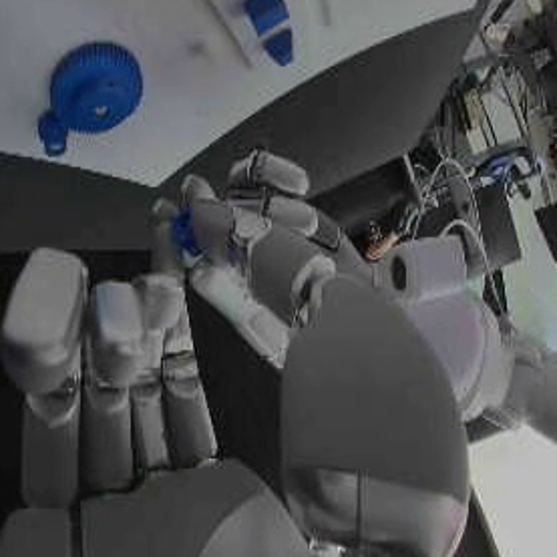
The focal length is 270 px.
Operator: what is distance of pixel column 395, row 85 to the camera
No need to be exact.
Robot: about 31cm
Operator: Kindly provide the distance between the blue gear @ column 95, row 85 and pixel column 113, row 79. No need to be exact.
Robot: about 1cm
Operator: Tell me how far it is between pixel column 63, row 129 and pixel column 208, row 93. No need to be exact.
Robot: about 12cm
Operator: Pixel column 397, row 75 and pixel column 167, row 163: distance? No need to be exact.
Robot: about 28cm
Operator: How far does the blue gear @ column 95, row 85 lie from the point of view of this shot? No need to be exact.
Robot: about 12cm
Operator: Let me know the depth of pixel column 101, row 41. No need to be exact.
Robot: about 11cm
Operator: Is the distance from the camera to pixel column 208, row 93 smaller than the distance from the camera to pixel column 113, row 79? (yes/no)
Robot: no
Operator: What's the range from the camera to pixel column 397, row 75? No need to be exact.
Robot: about 29cm
